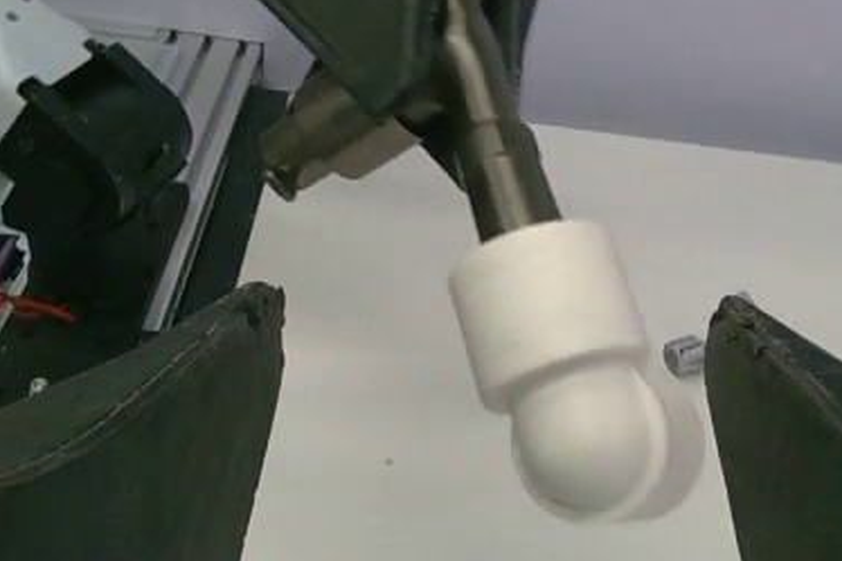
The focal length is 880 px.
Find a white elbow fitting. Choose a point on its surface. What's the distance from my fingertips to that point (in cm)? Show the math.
Where the fingertips would meet: at (488, 310), depth ≈ 14.9 cm
White elbow fitting: at (604, 429), depth ≈ 16.1 cm
Forward = object depth − fingertip depth = 16.1 − 14.9 = 1.2 cm
Right of the fingertips ≈ 2.1 cm
Down from the fingertips ≈ 2.3 cm
Straight-line distance = √(forward² + right² + down²) = √(1.2² + 2.1² + 2.3²) = 3.3 cm
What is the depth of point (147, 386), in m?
0.097
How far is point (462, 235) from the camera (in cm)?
62.7
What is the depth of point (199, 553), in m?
0.111
